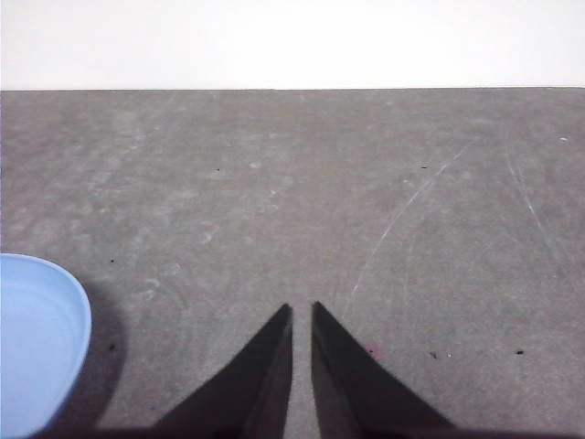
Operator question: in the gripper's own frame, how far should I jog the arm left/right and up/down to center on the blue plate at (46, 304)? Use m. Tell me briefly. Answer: Shift 0.166 metres to the left and 0.077 metres down.
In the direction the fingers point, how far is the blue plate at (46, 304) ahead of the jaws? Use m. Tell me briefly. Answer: The blue plate: 0.127 metres.
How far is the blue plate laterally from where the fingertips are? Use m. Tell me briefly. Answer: Just about 0.166 metres to the left.
